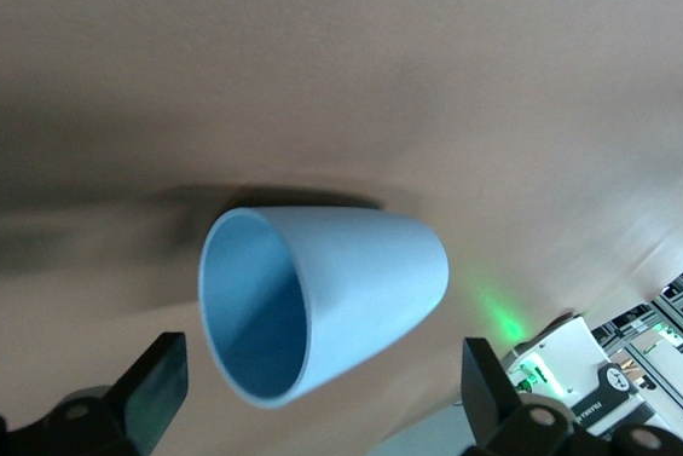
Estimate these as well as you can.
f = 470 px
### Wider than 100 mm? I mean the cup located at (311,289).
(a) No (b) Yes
a

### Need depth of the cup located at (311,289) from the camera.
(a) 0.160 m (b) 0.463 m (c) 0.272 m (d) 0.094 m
a

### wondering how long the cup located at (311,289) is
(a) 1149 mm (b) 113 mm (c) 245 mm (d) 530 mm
b

